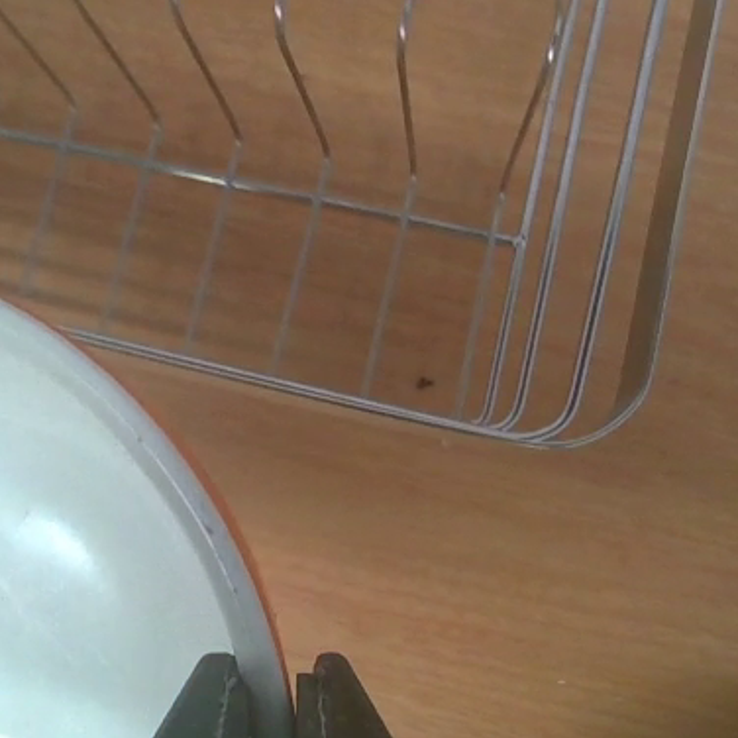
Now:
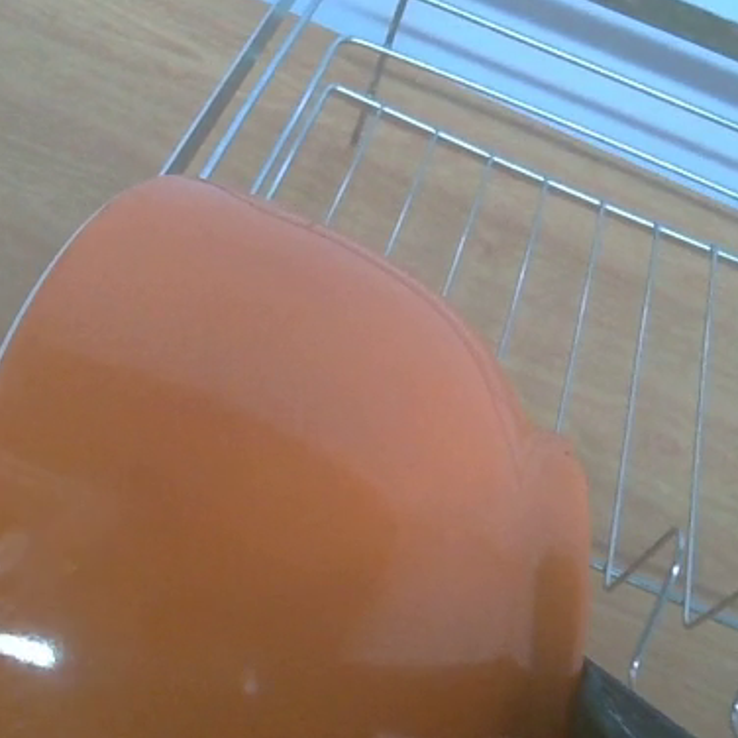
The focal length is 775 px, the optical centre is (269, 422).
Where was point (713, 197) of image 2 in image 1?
out of view
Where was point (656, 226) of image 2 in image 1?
out of view
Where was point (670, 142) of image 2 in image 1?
out of view
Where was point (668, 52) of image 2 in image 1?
out of view
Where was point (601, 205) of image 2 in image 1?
out of view
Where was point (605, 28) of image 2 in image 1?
out of view
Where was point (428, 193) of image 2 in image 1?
out of view
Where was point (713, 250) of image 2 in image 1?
out of view
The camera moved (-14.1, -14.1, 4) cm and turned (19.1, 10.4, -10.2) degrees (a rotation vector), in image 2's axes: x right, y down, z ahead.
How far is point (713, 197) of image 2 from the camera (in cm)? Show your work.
In image 1: out of view, so can't triangulate
Depth by eye ≈ 42.7 cm
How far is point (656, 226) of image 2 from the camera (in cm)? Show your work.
In image 1: out of view, so can't triangulate
Depth by eye ≈ 40.7 cm
